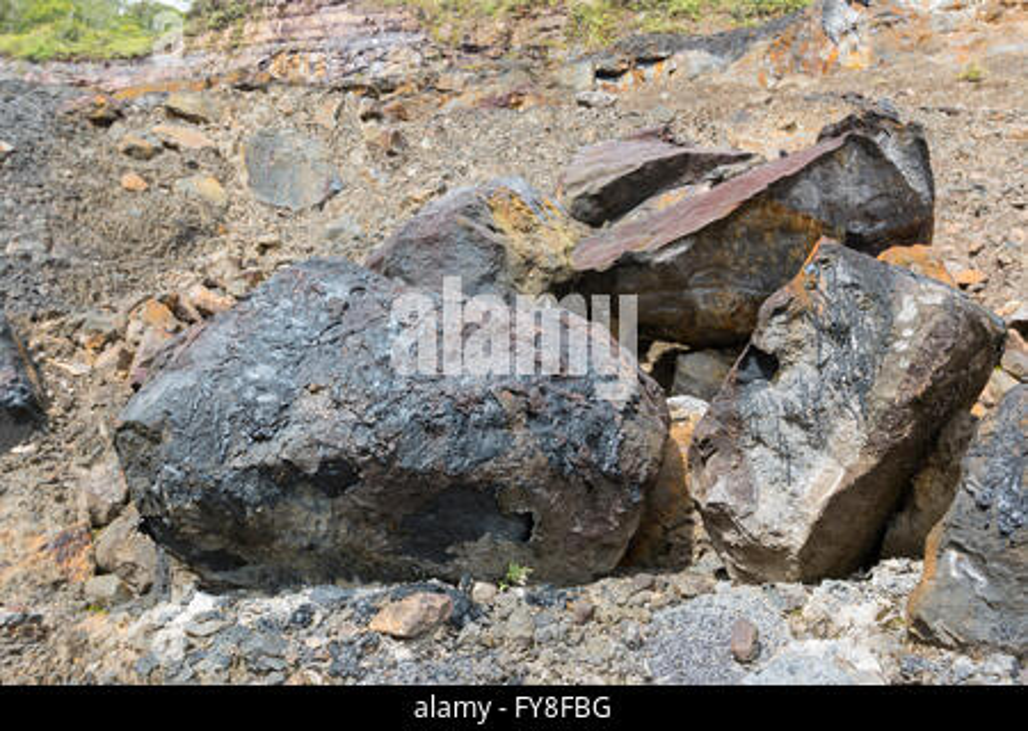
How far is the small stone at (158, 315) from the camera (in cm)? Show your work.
Edges: (135, 312), (180, 325)
Real size: about 30.5 cm
Apparent size = sqrt((180 - 135)^2 + (325 - 312)^2) = 47 px
Focal length: about 840 px
Depth = focal length * real size / apparent size = 840 * 30.5 / 47 = 545.1 cm
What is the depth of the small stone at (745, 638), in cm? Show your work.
Edges: (745, 619), (745, 664)
Real size: about 15.9 cm
Apparent size = 664 - 619 = 45 px
Depth = focal length * real size / apparent size = 840 * 15.9 / 45 = 296.8 cm
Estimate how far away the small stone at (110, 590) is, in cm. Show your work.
Edges: (82, 591), (131, 591)
Real size: about 21.6 cm
Apparent size = 131 - 82 = 49 px
Depth = focal length * real size / apparent size = 840 * 21.6 / 49 = 370.3 cm
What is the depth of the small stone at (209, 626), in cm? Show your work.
Edges: (185, 633), (229, 623)
Real size: about 17.0 cm
Apparent size = sqrt((229 - 185)^2 + (633 - 623)^2) = 45 px
Depth = focal length * real size / apparent size = 840 * 17.0 / 45 = 317.3 cm
